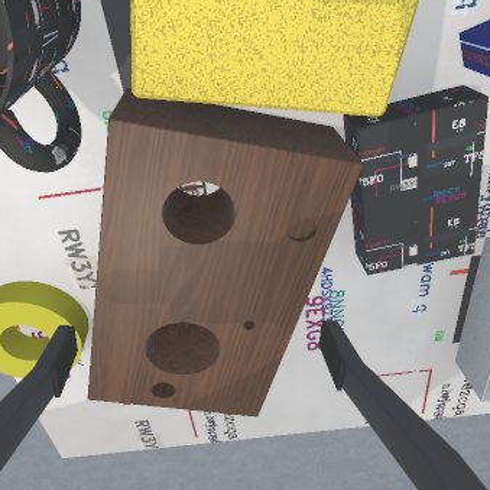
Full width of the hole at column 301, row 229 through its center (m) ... 0.014 m
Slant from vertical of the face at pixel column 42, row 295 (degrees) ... 0 degrees
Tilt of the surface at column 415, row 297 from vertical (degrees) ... 90 degrees
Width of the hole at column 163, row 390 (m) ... 0.014 m
